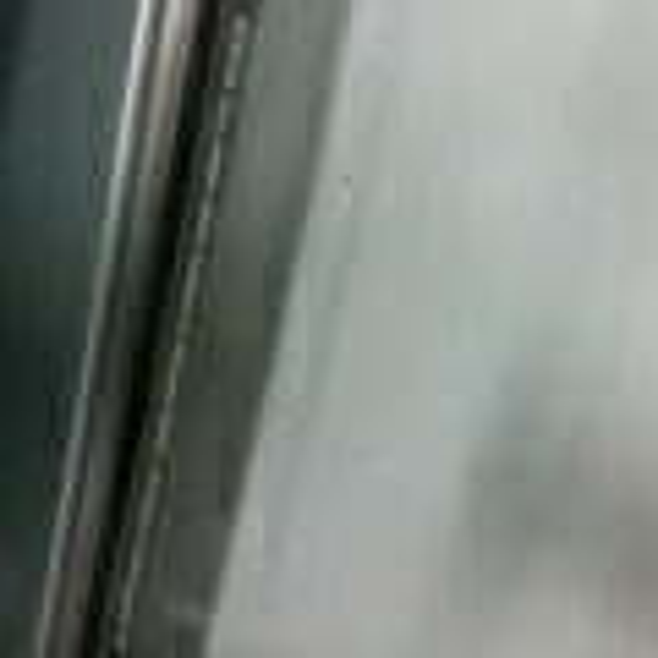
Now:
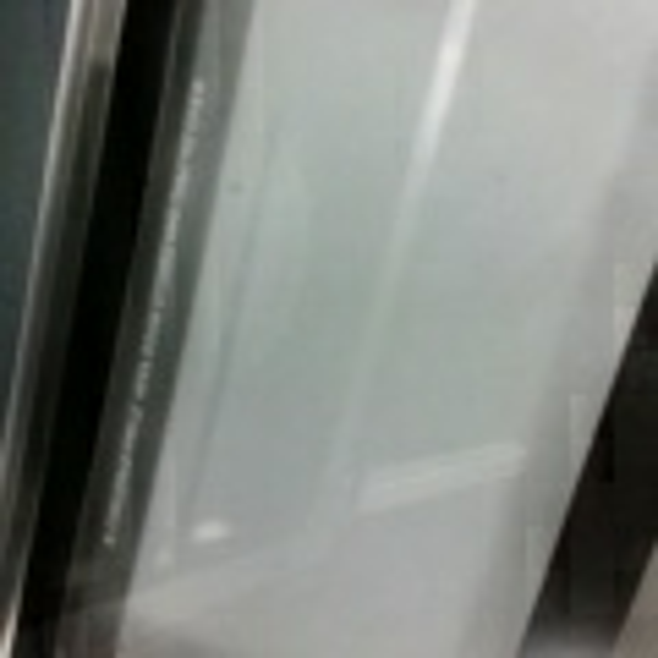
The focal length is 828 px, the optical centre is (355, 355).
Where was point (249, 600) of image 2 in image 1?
out of view
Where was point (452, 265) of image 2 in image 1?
[640, 278]
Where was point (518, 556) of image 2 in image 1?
out of view
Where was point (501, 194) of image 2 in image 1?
out of view
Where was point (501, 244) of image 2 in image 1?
out of view
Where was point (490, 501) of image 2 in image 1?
out of view
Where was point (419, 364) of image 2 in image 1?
[588, 405]
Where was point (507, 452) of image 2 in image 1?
out of view
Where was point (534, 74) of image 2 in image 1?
out of view
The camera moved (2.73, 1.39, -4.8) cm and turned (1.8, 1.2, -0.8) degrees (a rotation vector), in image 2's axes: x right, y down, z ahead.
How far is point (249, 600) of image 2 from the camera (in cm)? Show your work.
Match in image 1: out of view, so can't triangulate
Depth ≈ 25.4 cm
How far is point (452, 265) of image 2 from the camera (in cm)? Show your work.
Match in image 1: (640, 278)
Lens distortion: small
With the camera's turn undone = (640, 278) rotated by (-1.8, -1.2, 0.8) degrees = (621, 308)
Shift in x = 621 − 452 = 169 px
Pixels from centre = 621 − 355 = 266 px
Depth = (focal length × move right − pixels from centre × move ahead) / shift = (828 × 2.73 − 266 × (-4.8)) / 169 = (2260.44 − (-1276.8)) / 169 = 3537.24 / 169 = 20.9 cm
